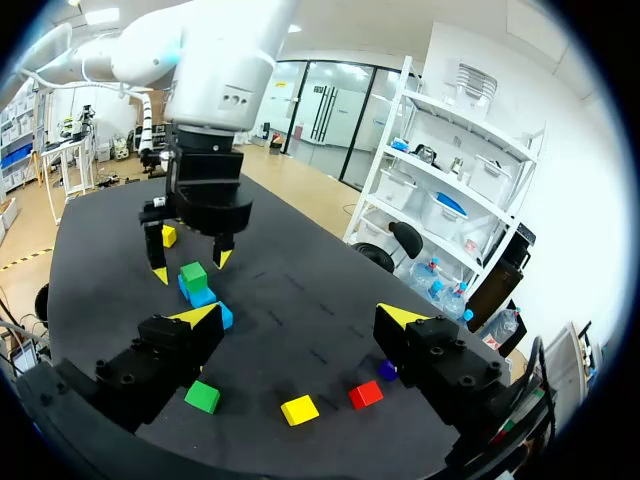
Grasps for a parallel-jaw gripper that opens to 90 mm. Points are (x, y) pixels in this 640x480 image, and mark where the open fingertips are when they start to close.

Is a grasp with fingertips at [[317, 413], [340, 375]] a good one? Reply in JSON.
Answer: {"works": false, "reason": "misses"}

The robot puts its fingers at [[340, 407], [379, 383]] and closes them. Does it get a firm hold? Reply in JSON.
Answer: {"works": true}

